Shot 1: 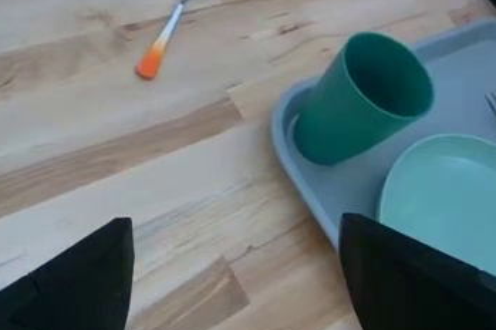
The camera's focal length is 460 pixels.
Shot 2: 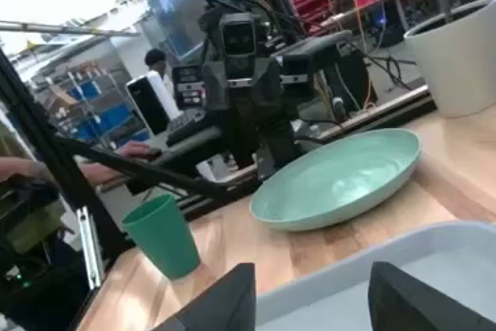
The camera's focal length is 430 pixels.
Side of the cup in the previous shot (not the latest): right.
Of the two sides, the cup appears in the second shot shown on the left.
